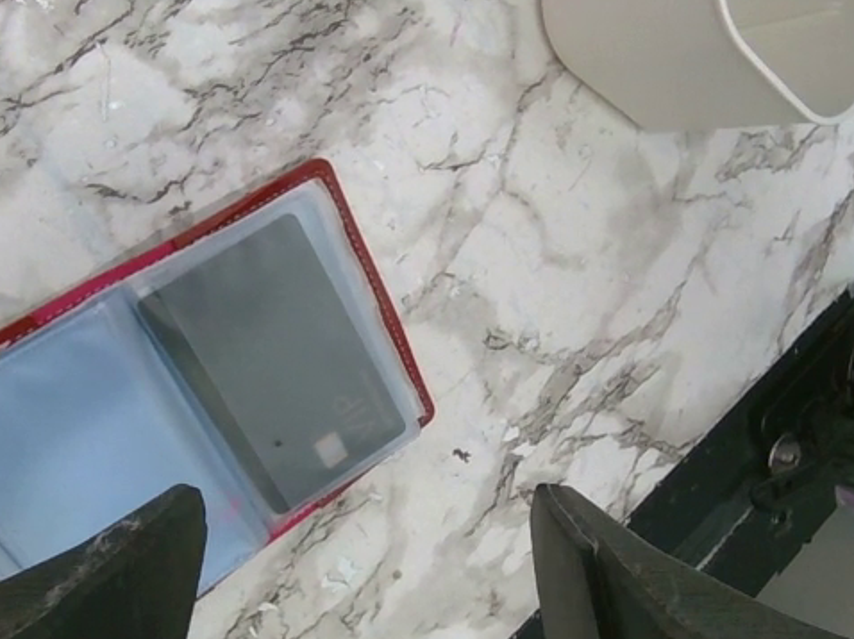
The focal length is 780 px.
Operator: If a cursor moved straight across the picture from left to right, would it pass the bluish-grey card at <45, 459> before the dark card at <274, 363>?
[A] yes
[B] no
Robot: A
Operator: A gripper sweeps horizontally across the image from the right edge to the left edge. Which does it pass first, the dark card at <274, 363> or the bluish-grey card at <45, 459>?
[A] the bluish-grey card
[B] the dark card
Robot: B
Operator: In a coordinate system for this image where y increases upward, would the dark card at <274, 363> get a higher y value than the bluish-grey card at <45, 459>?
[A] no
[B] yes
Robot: B
